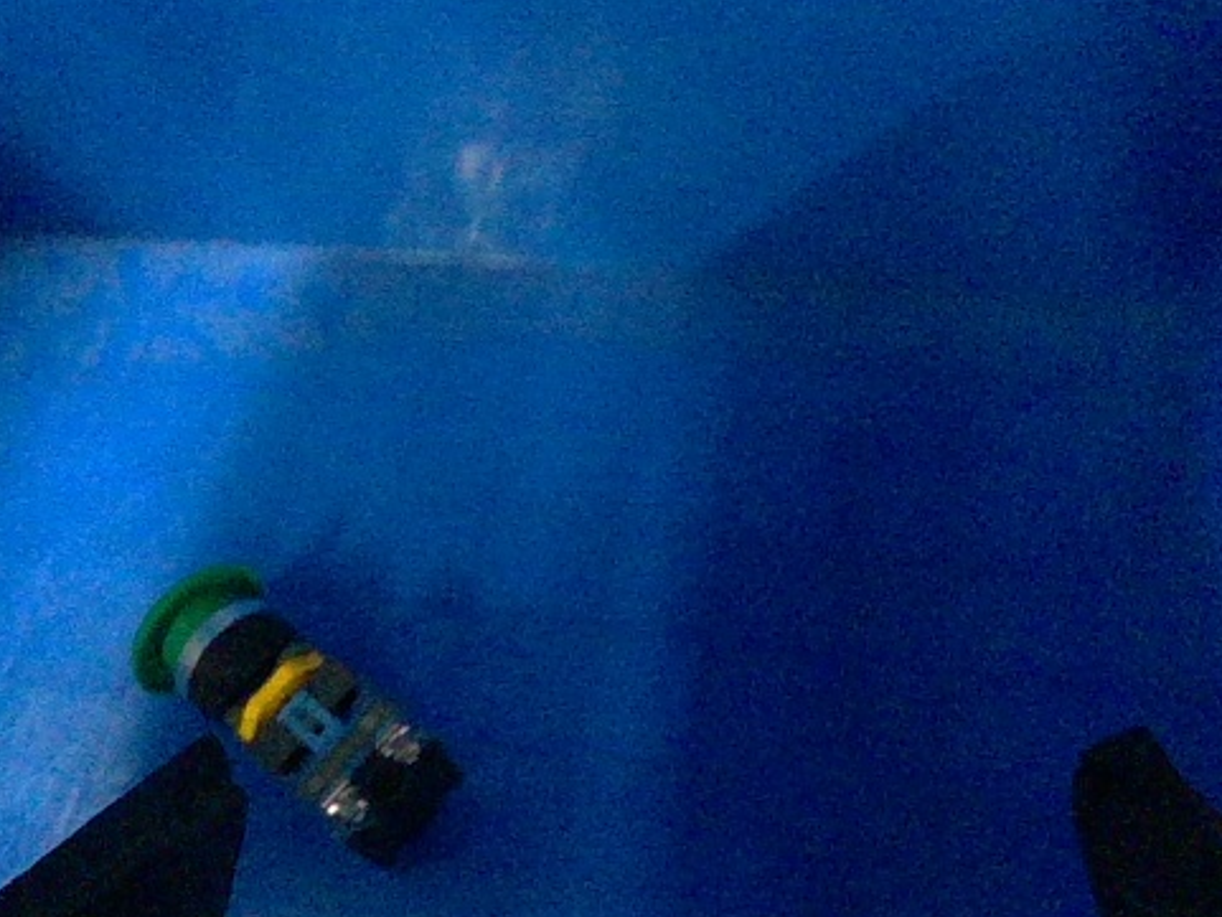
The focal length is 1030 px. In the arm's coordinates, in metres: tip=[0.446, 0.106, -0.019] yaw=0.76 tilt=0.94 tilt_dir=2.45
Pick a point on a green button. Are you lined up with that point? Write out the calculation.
Green button: pixel (295, 715)
Where the gripper would land if lowered straight down: (703, 898)
Error right in the image ≈ -0.084 m
Error up in the image ≈ 0.033 m
Image right, in the arm's axes = (cos(yaw), sin(yaw)) = (cos(0.76), sin(0.76)) = (0.725, 0.689)
Image up, in the arm's axes = (-sin(yaw), cos(yaw)) = (-0.689, 0.725)
Move = error right × image right + error up × image up = -0.084 × (0.725, 0.689) + 0.033 × (-0.689, 0.725) = (-0.084, -0.034) m
Target = tip + move = (0.446, 0.106) + (-0.084, -0.034) = (0.362, 0.072) m
Distance to move = √((-0.084)² + (-0.034)²) = 0.091 m
Lined up (within 0.02 m)? 0.091 ≥ 0.02, so no
